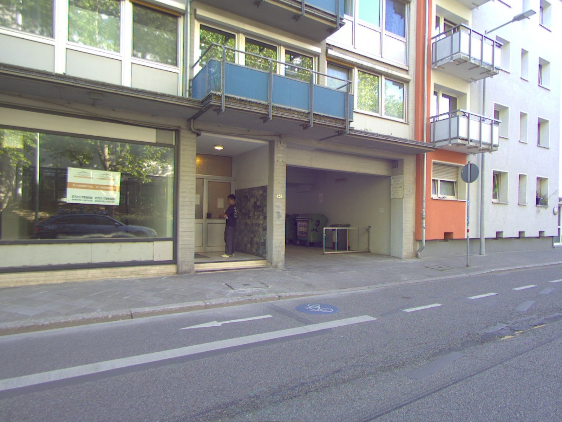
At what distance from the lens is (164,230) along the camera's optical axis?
8.61m

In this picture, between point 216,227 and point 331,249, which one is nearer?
point 216,227

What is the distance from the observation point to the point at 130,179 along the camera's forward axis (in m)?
14.4

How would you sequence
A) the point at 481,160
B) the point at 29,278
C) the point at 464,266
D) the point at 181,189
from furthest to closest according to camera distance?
1. the point at 481,160
2. the point at 464,266
3. the point at 181,189
4. the point at 29,278

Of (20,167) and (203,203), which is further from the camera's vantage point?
(20,167)

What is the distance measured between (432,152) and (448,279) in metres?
5.68

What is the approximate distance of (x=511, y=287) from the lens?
25.7ft

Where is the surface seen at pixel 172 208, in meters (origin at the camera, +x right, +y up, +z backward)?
(-2.57, 0.06, -8.15)

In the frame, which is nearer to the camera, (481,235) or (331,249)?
(331,249)

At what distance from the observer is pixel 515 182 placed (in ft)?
53.0

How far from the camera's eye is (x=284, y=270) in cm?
882

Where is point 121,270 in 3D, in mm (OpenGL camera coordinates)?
(-3516, -1255, -7486)

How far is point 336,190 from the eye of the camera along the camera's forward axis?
15.3 m

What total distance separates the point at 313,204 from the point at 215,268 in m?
8.85

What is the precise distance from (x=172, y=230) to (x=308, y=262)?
405 cm

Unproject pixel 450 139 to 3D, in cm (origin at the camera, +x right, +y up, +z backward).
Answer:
(575, 232, -1191)

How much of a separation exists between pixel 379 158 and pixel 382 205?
1.77m

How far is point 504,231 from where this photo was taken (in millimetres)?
15528

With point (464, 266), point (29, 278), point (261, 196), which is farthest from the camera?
point (464, 266)

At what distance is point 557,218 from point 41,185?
1103 inches

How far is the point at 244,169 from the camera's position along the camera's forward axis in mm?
10873

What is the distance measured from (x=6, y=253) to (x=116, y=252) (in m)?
1.93

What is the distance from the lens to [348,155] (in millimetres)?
11643
